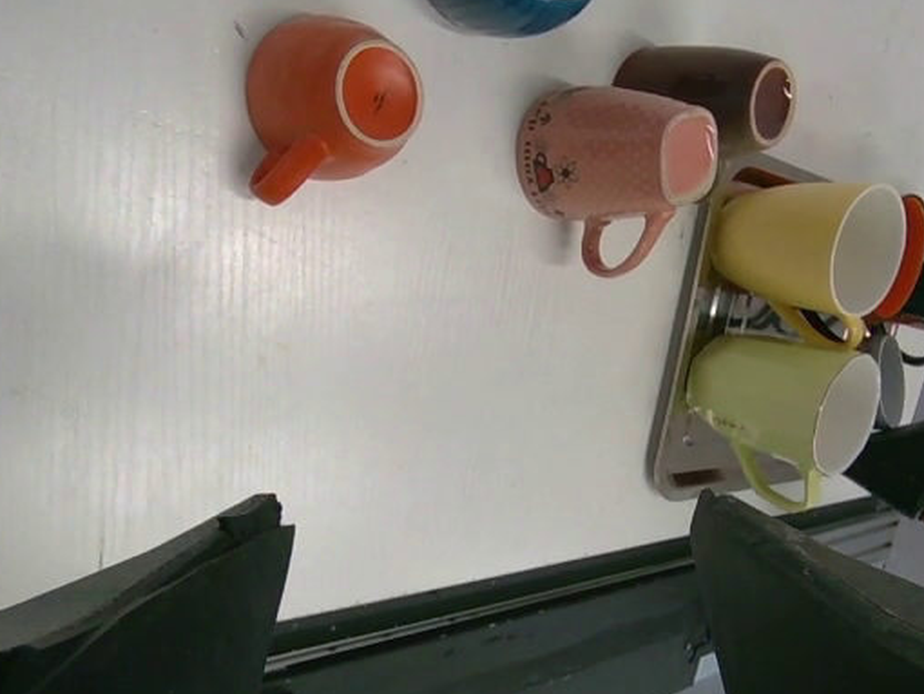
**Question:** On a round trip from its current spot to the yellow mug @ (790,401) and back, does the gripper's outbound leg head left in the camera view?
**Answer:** no

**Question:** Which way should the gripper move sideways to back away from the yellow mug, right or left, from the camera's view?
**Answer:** left

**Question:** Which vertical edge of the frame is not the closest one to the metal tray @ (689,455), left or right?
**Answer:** left

